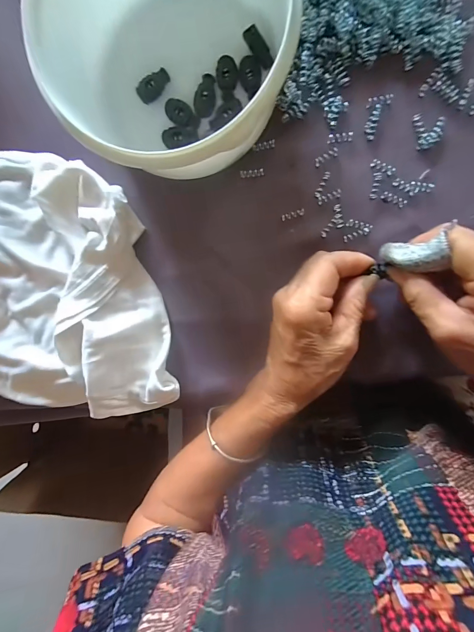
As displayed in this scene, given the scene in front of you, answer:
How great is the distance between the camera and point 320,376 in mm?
217

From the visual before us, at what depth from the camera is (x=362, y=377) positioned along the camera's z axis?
0.27 metres

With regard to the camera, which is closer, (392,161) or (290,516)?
(290,516)

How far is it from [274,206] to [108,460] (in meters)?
0.75

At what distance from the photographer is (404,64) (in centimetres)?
23.2

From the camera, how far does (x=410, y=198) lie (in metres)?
0.25

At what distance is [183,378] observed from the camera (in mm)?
283

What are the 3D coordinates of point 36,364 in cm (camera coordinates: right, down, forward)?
(-16.4, 4.0, 25.6)

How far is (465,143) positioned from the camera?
0.774 feet

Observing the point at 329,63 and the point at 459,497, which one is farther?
the point at 329,63

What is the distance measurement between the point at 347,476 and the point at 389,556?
7.7 centimetres

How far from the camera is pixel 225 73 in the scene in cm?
24.0

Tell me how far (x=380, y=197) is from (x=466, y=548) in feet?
0.77

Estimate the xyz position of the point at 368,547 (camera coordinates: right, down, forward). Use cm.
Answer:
(7.9, 14.0, 18.9)

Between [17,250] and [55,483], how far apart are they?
0.62 m

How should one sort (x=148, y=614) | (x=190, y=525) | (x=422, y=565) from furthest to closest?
(x=190, y=525) → (x=148, y=614) → (x=422, y=565)

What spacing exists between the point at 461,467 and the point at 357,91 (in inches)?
11.28

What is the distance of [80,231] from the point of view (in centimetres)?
24.9

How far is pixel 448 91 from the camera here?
0.756ft

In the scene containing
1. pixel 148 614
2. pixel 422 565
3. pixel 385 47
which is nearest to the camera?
pixel 422 565

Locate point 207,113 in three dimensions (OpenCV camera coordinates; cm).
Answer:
(-2.4, -16.1, 24.9)

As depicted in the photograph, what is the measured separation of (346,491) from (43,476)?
0.69 metres

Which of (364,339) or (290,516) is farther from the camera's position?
(364,339)
